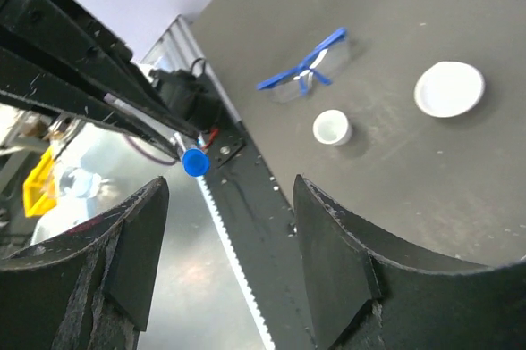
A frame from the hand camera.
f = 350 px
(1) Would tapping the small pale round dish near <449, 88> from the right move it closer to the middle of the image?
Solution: yes
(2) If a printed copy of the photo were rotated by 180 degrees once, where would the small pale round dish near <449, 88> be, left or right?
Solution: left
